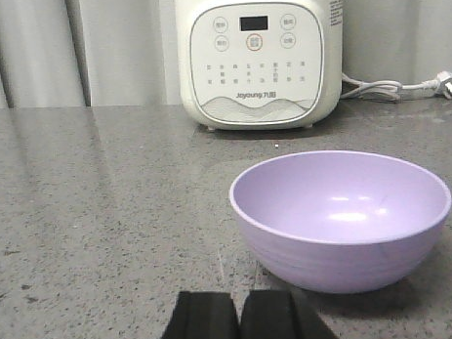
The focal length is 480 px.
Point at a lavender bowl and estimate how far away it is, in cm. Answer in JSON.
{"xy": [335, 222], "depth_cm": 35.1}
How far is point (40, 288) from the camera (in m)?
0.325
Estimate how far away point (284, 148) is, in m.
0.546
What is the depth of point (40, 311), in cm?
30.3
